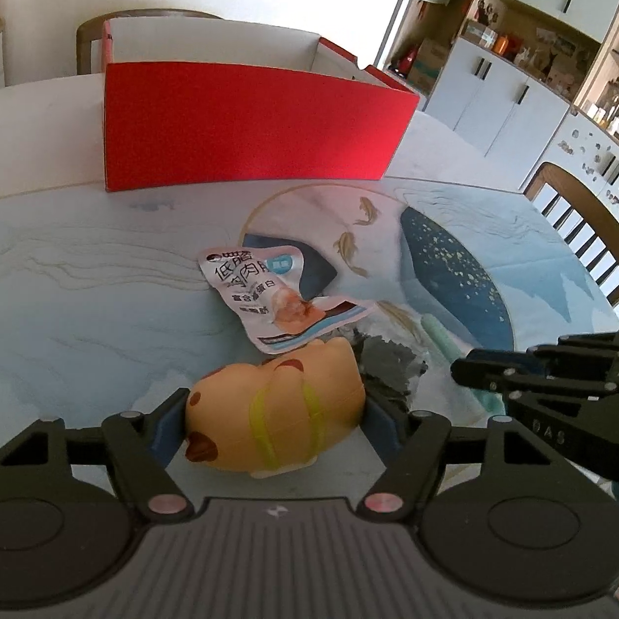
Would it be a mistake to say the white snack pouch is farther from the camera than the orange toy? no
Relative to the orange toy, does the white snack pouch belong to the foreground or the background of the shot? the background
If the items were numbered upward starting from the bottom of the picture, which of the white snack pouch or the orange toy gets the smaller number? the orange toy
